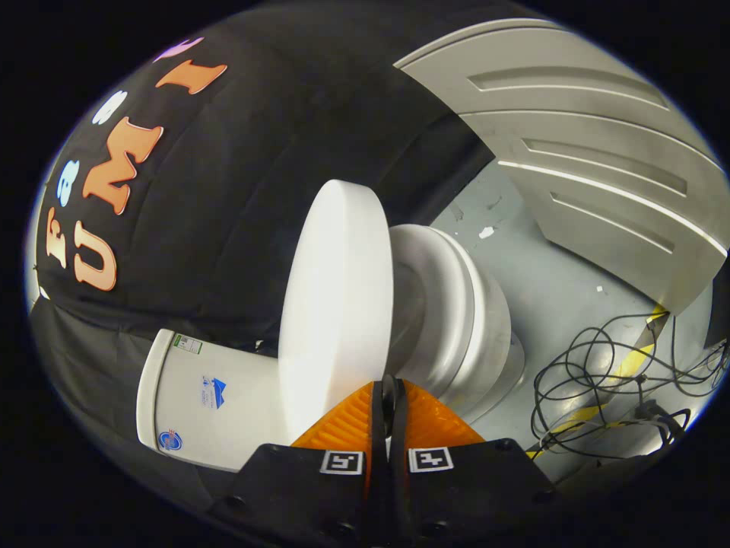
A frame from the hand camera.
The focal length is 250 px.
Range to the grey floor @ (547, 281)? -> 510 millimeters
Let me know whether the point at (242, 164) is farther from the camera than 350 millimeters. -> yes
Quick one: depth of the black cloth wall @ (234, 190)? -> 823 millimeters
